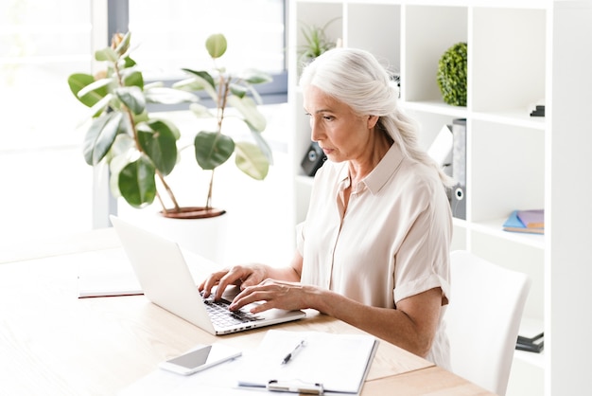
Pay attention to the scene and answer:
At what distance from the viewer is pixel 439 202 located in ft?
7.25

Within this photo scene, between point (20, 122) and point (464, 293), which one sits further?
point (20, 122)

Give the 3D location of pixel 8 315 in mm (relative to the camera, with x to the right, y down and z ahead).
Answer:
(-667, 270, 2113)

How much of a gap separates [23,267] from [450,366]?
1173 millimetres

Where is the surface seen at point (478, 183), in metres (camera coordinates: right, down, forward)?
(0.63, -0.05, 3.16)

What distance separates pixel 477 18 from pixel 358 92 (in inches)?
37.4

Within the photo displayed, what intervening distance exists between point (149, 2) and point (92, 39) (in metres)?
0.36

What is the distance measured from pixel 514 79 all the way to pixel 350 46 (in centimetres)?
78

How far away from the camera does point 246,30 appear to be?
4.92 m

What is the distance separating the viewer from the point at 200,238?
4.04 meters

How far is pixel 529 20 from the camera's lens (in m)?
3.12

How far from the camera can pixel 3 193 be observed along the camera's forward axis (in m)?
4.44

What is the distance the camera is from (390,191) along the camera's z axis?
90.0 inches

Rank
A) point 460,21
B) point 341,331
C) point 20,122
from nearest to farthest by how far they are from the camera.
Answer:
point 341,331 → point 460,21 → point 20,122

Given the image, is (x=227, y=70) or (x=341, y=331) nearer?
(x=341, y=331)

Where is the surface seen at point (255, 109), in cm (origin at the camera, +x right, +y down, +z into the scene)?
(-18, -40, 412)

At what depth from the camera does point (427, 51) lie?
3.47 m

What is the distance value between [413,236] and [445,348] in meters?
0.30

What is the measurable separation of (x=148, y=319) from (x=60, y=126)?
102 inches

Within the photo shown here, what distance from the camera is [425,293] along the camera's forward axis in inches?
84.4

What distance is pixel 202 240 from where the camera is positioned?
159 inches

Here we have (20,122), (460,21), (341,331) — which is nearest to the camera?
(341,331)

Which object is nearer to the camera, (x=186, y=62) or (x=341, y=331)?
(x=341, y=331)
